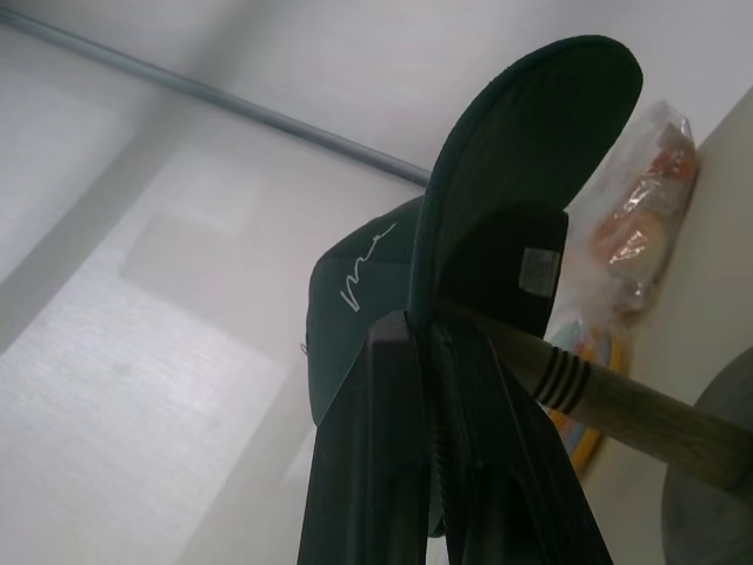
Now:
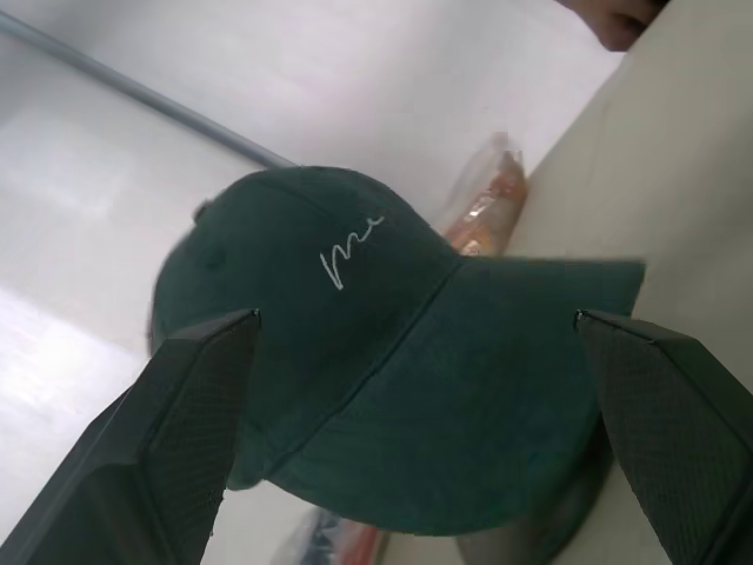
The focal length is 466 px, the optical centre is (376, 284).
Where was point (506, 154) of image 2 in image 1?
[669, 127]
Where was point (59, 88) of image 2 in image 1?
[204, 125]
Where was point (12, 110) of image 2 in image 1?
[169, 151]
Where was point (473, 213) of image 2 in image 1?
[634, 200]
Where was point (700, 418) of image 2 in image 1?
on the gripper
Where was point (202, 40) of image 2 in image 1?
[323, 58]
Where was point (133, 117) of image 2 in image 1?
[267, 141]
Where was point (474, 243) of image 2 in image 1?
[639, 234]
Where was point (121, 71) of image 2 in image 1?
[253, 100]
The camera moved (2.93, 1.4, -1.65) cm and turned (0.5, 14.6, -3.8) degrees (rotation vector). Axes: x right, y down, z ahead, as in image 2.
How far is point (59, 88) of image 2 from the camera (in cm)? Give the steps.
Match in image 1: (204, 125)
Lens distortion: small
Corrected for the turn = (204, 125) rotated by (-0.5, -14.6, 3.8) degrees = (66, 91)
Disparity in x = 66 - 59 = 7 px, too small to triangulate
Estimated depth ≈ 79.9 cm
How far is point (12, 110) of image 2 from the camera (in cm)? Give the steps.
Match in image 1: (169, 151)
Lens distortion: small
Corrected for the turn = (169, 151) rotated by (-0.5, -14.6, 3.8) degrees = (17, 114)
Disparity in x = 17 - 12 = 5 px, too small to triangulate
Estimated depth ≈ 77.4 cm
